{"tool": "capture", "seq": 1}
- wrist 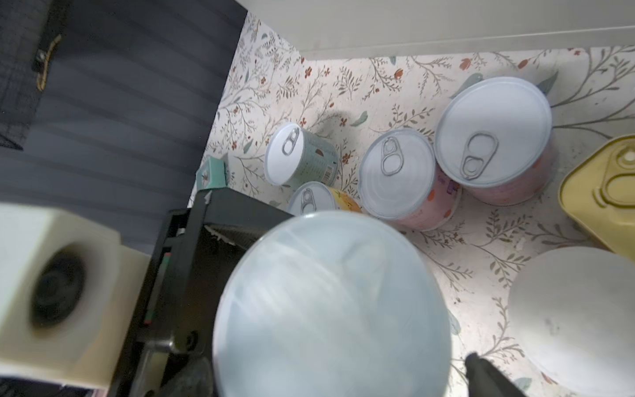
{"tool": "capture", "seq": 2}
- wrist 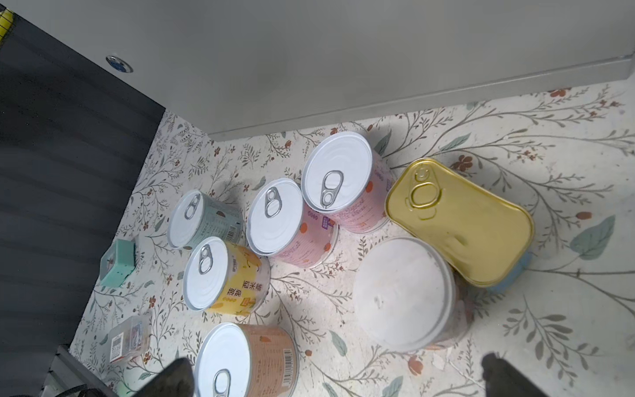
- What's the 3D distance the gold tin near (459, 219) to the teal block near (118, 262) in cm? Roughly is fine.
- about 57 cm
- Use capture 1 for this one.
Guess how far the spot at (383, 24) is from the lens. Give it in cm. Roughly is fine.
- about 30 cm
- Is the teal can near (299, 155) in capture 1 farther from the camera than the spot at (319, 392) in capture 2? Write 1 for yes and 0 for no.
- 1
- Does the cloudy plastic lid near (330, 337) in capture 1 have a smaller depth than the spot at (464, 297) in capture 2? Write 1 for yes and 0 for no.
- 1
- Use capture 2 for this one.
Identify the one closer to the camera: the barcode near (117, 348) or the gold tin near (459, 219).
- the gold tin
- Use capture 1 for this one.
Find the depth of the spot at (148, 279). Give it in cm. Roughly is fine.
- about 14 cm
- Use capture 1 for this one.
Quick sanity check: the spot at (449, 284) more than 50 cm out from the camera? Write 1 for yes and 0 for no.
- 0
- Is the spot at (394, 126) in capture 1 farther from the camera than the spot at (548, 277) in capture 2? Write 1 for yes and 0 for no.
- 1
